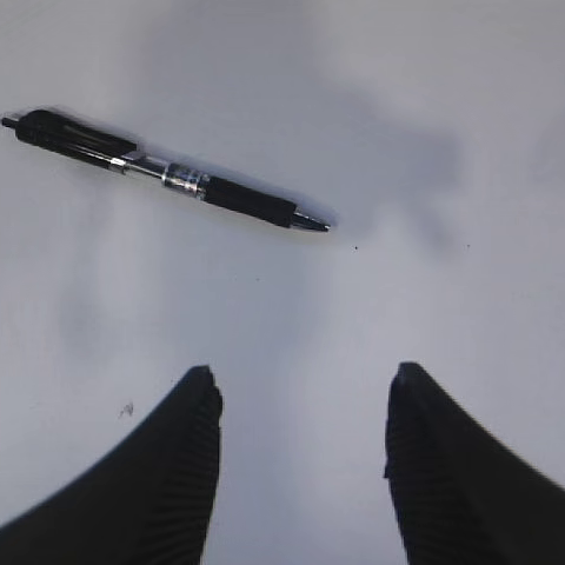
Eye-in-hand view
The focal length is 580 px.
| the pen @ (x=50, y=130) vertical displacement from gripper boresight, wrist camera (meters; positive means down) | -0.021 |
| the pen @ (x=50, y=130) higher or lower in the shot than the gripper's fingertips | higher |
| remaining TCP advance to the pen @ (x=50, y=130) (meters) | 0.151 |
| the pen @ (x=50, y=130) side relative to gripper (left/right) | left |
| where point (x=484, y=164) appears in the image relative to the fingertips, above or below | above |
